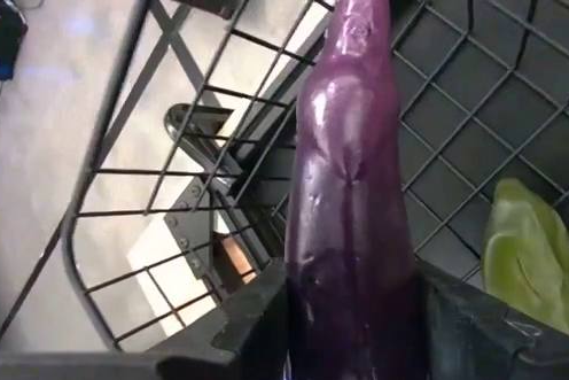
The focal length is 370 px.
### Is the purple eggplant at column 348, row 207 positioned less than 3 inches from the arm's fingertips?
yes

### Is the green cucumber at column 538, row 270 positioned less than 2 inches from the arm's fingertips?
no

